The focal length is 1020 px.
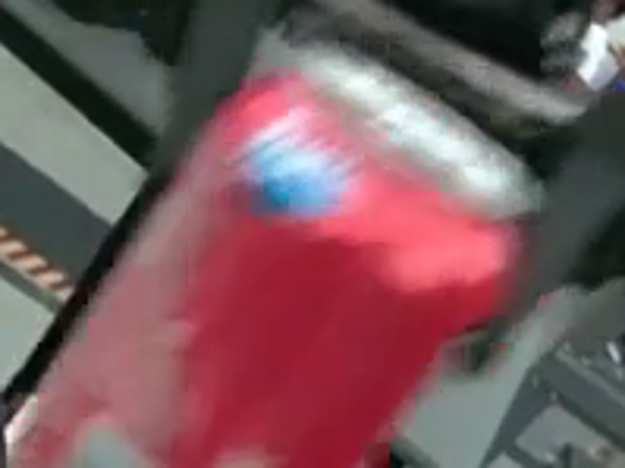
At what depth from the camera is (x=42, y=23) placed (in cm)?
100.2

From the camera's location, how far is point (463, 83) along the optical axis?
0.252 meters

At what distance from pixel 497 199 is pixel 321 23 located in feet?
0.313

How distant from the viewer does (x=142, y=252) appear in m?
0.185

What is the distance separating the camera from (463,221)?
17.1cm

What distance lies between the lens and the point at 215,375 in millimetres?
171

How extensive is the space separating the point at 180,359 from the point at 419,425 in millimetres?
860

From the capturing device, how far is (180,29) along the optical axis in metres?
0.233

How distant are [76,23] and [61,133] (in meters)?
2.214

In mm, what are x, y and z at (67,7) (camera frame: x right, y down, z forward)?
(-257, -235, 1053)

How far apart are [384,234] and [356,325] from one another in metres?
0.016

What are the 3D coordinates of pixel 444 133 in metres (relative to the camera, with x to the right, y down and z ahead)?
(0.022, -0.017, 0.177)

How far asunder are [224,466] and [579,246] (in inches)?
3.29

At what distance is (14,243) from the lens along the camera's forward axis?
2520mm

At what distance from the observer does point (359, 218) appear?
162mm

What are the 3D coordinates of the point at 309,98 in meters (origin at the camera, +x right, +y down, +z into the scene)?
(-0.001, -0.023, 0.175)

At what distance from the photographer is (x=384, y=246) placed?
0.161 m
